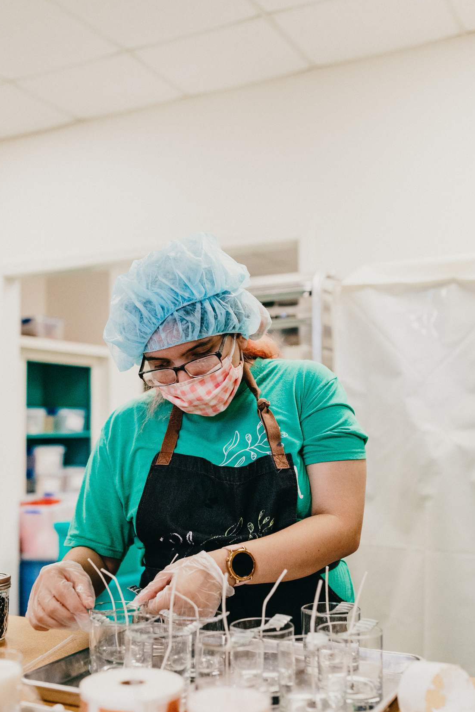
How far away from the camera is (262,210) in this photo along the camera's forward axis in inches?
125

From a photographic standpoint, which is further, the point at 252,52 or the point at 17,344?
the point at 17,344

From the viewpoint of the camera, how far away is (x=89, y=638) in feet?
4.21

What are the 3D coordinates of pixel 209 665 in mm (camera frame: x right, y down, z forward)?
(-41, 452, 994)

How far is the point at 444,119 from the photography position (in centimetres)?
284

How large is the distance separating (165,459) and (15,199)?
2.67 meters

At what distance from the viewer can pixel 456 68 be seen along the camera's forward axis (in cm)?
284

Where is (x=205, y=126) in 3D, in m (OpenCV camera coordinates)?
(-0.15, -1.09, 3.34)

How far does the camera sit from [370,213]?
116 inches

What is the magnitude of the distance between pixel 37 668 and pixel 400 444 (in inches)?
58.7

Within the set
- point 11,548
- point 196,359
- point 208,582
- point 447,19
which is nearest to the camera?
point 208,582

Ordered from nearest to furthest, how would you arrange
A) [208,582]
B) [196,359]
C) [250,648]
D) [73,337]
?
1. [250,648]
2. [208,582]
3. [196,359]
4. [73,337]

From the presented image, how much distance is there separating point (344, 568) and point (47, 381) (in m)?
3.64

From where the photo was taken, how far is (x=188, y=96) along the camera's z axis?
3.38m

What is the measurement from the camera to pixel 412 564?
2.29m

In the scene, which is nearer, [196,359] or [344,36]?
[196,359]

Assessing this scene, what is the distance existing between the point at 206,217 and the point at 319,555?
2160mm

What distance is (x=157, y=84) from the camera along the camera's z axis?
10.6 feet

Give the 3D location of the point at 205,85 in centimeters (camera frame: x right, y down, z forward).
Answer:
(-15, -125, 326)

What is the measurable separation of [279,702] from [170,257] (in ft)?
3.14

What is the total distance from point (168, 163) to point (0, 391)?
1531 mm

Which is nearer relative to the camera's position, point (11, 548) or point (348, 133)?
point (348, 133)

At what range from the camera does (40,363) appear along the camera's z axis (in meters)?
4.91
